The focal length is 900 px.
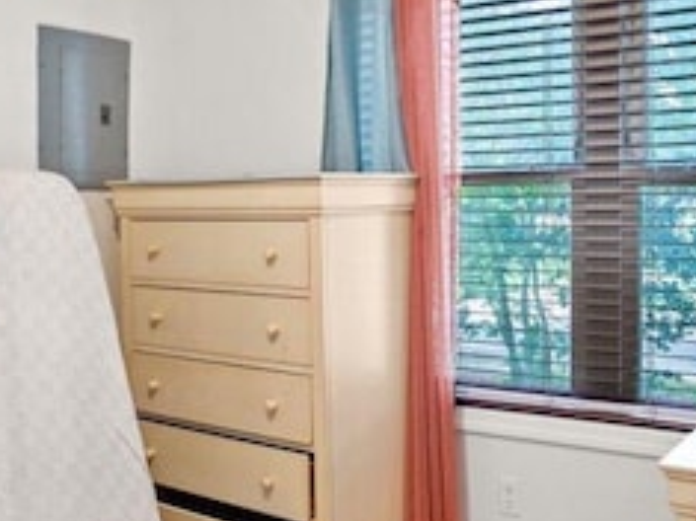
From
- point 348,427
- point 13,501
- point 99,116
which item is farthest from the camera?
point 99,116

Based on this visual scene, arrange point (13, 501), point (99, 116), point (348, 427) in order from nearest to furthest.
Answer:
1. point (13, 501)
2. point (348, 427)
3. point (99, 116)

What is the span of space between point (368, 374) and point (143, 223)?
802 mm

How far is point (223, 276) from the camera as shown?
249 centimetres

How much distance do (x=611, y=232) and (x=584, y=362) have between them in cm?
38

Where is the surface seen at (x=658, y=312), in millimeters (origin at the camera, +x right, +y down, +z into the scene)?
(838, 134, 2454)

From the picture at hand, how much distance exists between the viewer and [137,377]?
2.72 m

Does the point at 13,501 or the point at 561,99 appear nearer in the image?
the point at 13,501

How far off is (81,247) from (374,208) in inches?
35.5

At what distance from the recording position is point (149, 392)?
2.69 metres

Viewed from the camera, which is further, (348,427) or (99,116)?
(99,116)

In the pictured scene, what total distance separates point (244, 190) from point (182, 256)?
0.31 metres

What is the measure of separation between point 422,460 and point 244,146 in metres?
1.24

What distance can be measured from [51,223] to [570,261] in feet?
4.77

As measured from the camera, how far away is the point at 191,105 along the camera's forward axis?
3.23 m

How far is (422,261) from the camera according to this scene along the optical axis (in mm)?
2610

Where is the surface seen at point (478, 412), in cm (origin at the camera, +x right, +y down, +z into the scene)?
(38, 44, 269)

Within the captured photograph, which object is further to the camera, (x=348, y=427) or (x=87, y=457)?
(x=348, y=427)

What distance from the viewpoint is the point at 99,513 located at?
72.0 inches

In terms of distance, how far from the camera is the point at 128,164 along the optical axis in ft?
10.0

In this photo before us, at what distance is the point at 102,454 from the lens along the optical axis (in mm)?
1849

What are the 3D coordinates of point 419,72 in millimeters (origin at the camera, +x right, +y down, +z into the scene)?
(207, -554, 2601)

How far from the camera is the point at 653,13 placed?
2.41 meters
